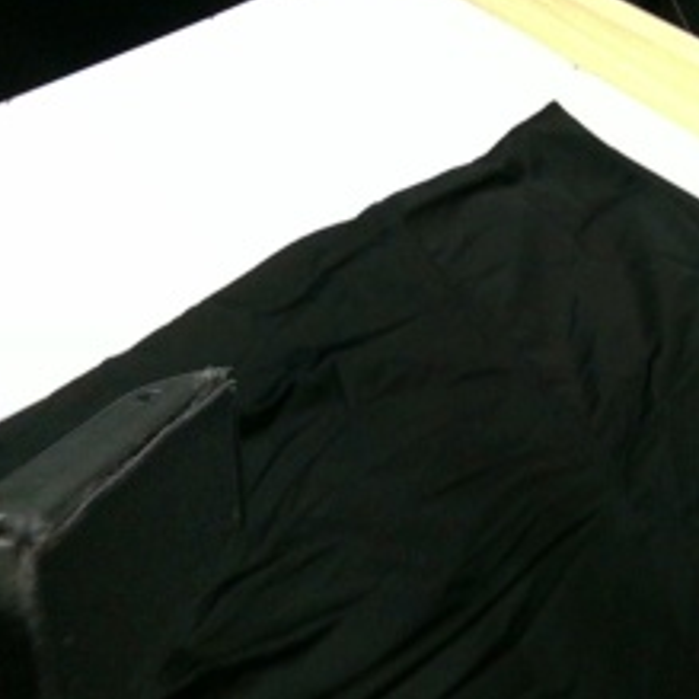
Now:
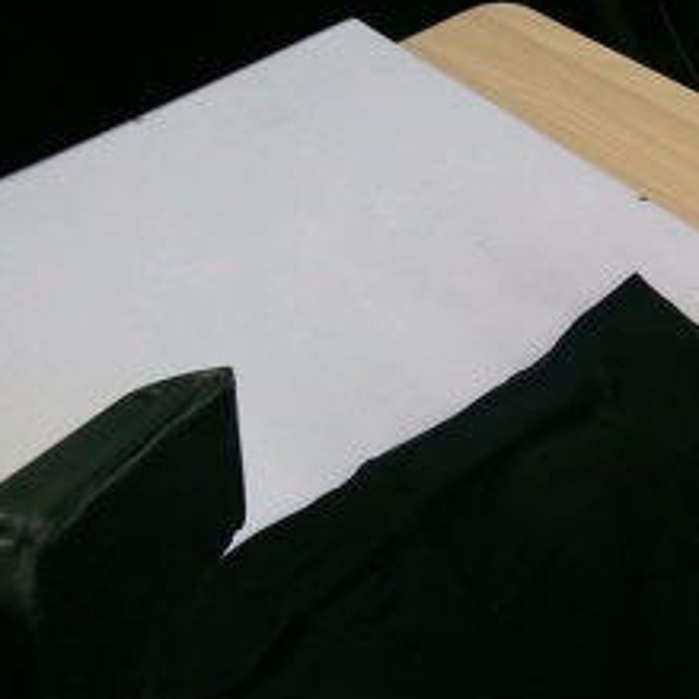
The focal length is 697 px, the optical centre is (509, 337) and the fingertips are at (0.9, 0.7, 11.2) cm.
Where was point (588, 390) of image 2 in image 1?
[514, 166]
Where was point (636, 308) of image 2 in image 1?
[554, 122]
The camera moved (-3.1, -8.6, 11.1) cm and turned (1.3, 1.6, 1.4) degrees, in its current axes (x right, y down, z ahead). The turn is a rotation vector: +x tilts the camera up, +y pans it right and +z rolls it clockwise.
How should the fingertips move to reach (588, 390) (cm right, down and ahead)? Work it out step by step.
Match in image 1: (514, 166)
Lens distortion: small
Without the rotation = (514, 166) rotated by (-1.3, -1.6, -1.4) degrees = (491, 183)
Disparity in y = 183 − 390 = -207 px
Pixels from centre = 183 − 337 = -154 px
Depth = (focal length × move down − pixels from centre × move ahead) ÷ disparity = (697 × (-8.6) − (-154) × 11.1) ÷ (-207) = (-5994.2 − (-1709.4)) ÷ (-207) = -4284.8 ÷ (-207) = 20.7 cm
Right of the camera = (x − centre x) × depth ÷ focal length = (588 − 509) × 20.7 ÷ 697 = 2.3 cm
Down from the camera = (y − centre y) × depth ÷ focal length = (390 − 337) × 20.7 ÷ 697 = 1.6 cm
From the fingertips = (right, down, depth) − fingertips = (2.3, 1.6, 20.7) − (0.9, 0.7, 11.2) = (1.4, 0.9, 9.5) cm
Is that point where the fingertips would close? no
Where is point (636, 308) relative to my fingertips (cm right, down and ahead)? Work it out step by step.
Match in image 1: (554, 122)
Lens distortion: small
Without the rotation = (554, 122) rotated by (-1.3, -1.6, -1.4) degrees = (529, 139)
Disparity in y = 139 − 308 = -169 px
Pixels from centre = 139 − 337 = -198 px
Depth = (focal length × move down − pixels from centre × move ahead) ÷ disparity = (697 × (-8.6) − (-198) × 11.1) ÷ (-169) = (-5994.2 − (-2197.8)) ÷ (-169) = -3796.4 ÷ (-169) = 22.5 cm
Right of the camera = (x − centre x) × depth ÷ focal length = (636 − 509) × 22.5 ÷ 697 = 4.1 cm
Down from the camera = (y − centre y) × depth ÷ focal length = (308 − 337) × 22.5 ÷ 697 = -0.9 cm
From the fingertips = (right, down, depth) − fingertips = (4.1, -0.9, 22.5) − (0.9, 0.7, 11.2) = (3.2, -1.6, 11.3) cm
Is that point where the fingertips would close? no
